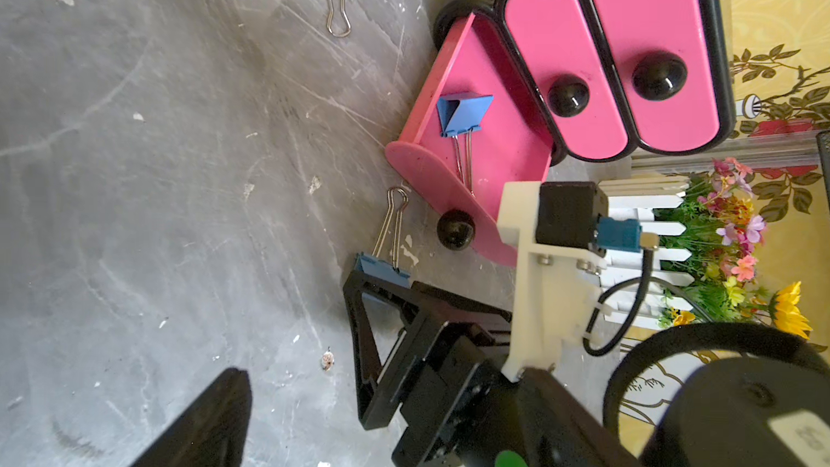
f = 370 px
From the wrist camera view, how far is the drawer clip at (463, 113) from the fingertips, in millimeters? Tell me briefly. The drawer clip at (463, 113) is located 241 mm from the end effector's fingertips.
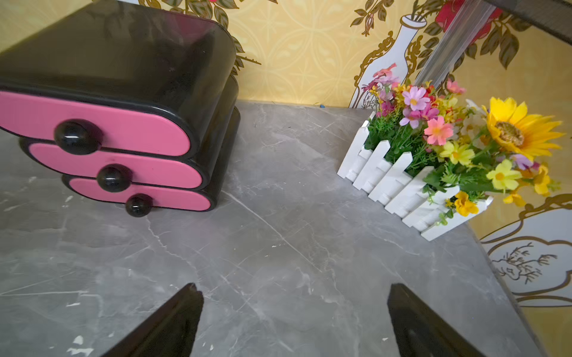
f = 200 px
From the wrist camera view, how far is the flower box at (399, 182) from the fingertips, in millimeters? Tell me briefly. The flower box at (399, 182) is located 302 mm from the end effector's fingertips.
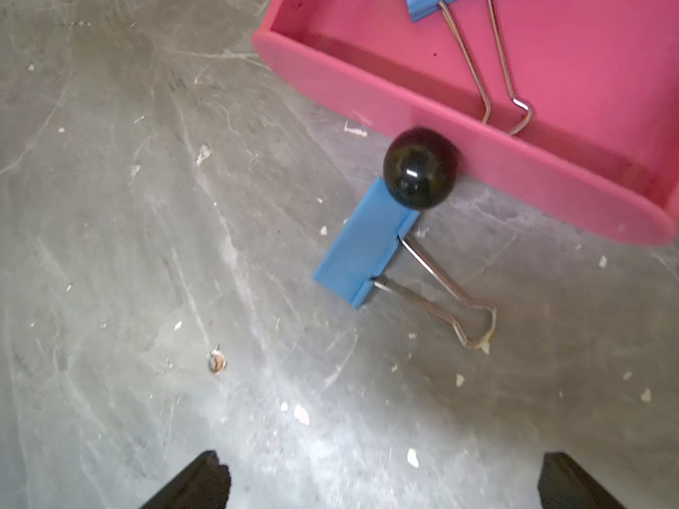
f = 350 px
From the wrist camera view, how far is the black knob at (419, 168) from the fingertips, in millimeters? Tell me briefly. The black knob at (419, 168) is located 98 mm from the end effector's fingertips.
